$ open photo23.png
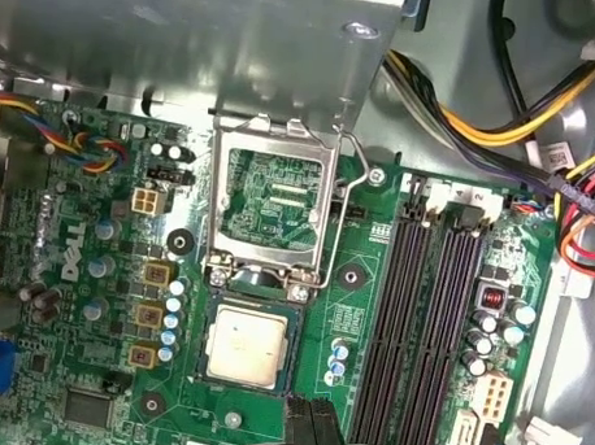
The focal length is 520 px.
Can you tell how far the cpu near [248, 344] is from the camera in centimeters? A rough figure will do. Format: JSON {"result_cm": 22}
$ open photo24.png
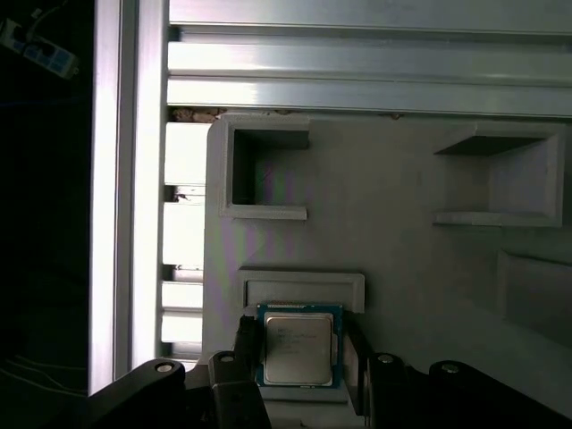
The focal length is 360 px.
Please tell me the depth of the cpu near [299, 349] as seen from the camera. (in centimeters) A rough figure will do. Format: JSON {"result_cm": 15}
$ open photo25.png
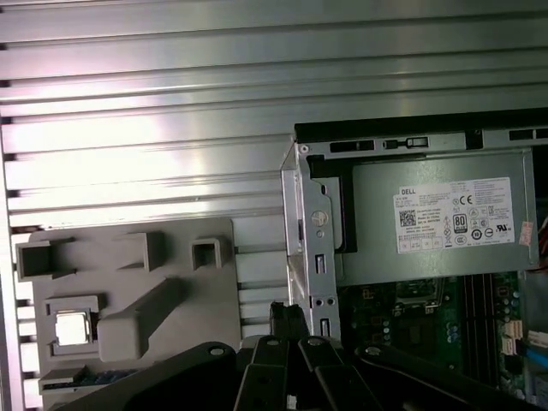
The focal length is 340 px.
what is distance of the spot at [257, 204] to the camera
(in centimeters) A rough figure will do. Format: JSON {"result_cm": 37}
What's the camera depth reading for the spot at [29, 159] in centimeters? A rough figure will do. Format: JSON {"result_cm": 37}
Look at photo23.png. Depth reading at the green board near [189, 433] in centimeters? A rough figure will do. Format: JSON {"result_cm": 22}
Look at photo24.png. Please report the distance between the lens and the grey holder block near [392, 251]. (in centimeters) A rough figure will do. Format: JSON {"result_cm": 17}
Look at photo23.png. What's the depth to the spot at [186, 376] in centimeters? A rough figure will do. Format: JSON {"result_cm": 22}
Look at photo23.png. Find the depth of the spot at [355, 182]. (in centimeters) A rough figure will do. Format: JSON {"result_cm": 20}
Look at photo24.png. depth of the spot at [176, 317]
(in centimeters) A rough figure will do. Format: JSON {"result_cm": 18}
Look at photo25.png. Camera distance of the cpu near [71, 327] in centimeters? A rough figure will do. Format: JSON {"result_cm": 35}
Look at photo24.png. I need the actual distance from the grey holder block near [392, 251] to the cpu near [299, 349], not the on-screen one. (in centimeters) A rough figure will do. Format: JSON {"result_cm": 6}
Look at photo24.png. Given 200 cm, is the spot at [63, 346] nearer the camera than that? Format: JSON {"result": true}
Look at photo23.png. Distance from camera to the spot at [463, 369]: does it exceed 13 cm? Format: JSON {"result": true}
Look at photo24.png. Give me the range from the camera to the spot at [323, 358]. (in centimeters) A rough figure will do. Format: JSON {"result_cm": 15}
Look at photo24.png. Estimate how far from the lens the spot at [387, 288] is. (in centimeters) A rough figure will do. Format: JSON {"result_cm": 17}
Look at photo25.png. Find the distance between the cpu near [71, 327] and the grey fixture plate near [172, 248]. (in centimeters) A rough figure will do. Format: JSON {"result_cm": 13}
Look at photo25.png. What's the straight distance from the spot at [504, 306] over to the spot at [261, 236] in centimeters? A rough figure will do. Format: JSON {"result_cm": 27}
